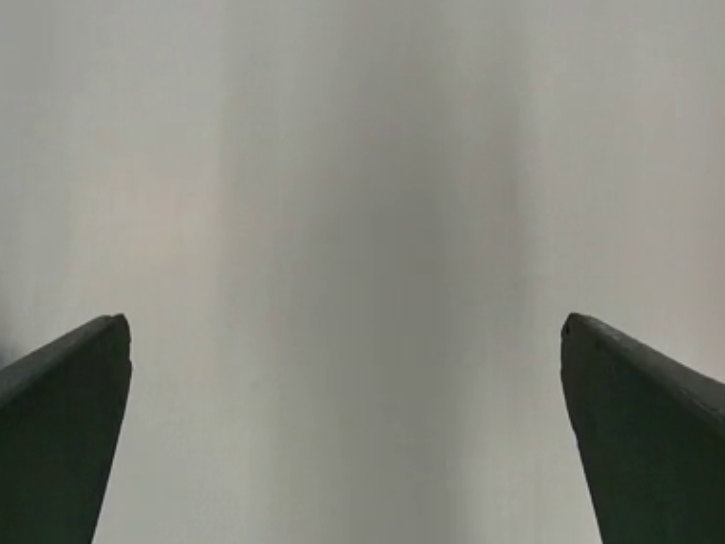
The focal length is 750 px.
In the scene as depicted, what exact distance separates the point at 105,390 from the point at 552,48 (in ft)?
1.04

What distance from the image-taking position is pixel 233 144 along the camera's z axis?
0.42m

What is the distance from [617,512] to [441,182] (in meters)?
0.28

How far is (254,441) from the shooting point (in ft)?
1.31

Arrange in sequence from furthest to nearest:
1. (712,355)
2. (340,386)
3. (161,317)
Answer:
(161,317) → (340,386) → (712,355)

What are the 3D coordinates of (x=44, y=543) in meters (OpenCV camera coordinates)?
(-0.047, 0.040, 0.110)

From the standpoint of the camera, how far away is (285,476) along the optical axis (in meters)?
0.40

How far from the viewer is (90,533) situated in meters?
0.13

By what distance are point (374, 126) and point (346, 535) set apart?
8.40 inches

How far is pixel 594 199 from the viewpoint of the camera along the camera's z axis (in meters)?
0.37

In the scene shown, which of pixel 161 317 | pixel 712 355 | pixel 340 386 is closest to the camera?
pixel 712 355

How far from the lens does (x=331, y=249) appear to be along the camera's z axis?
15.79 inches

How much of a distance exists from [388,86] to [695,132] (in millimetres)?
157

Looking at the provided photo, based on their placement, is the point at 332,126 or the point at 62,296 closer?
the point at 332,126

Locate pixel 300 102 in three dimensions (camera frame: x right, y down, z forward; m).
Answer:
(-0.035, -0.095, 0.415)

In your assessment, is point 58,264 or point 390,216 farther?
point 58,264

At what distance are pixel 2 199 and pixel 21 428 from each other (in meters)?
0.41

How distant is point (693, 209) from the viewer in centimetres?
35.7

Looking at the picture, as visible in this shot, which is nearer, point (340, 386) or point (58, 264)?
point (340, 386)

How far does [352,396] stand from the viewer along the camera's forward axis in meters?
0.39

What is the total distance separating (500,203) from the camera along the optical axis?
1.248 ft

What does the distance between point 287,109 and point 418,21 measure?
0.09 metres

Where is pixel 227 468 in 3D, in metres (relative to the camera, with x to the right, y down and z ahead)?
(-0.072, 0.105, 0.403)
